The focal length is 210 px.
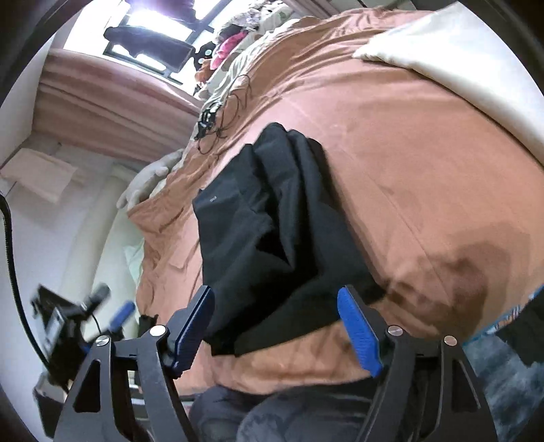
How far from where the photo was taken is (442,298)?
12.3 cm

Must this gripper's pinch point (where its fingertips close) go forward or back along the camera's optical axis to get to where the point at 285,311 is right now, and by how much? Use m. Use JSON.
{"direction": "forward", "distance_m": 0.095}

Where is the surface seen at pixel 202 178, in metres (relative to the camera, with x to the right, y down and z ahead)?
(-0.317, -0.238, 0.848)

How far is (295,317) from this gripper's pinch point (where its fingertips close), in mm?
105

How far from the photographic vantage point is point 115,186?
1524mm

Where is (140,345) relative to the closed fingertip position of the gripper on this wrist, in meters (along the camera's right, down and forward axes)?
(-0.054, 0.007, -0.069)

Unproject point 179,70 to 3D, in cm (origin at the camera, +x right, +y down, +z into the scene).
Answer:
(-90.0, -152.3, 135.7)

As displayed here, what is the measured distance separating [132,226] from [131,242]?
155mm

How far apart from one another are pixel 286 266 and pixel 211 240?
0.17m

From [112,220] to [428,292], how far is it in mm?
1909

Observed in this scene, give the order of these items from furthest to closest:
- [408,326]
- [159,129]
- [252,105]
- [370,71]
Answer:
[159,129], [252,105], [370,71], [408,326]

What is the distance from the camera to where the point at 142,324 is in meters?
0.76

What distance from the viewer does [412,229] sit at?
162 mm

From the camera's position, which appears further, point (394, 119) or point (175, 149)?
point (175, 149)

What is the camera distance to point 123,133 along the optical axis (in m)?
1.35

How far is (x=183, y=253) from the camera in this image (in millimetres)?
694

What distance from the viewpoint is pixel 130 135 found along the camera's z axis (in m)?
1.40

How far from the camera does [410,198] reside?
171 mm

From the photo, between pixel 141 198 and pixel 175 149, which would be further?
pixel 175 149

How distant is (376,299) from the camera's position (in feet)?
0.55

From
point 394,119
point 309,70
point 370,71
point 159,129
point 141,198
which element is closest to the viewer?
point 394,119

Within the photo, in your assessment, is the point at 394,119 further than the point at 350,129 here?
No

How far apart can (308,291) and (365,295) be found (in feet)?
0.20

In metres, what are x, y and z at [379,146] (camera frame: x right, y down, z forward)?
(0.124, -0.105, 0.215)

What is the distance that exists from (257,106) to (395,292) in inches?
28.27

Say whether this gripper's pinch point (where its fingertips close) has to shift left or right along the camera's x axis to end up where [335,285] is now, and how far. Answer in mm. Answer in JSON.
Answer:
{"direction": "right", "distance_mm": 56}

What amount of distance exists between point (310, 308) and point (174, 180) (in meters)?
1.05
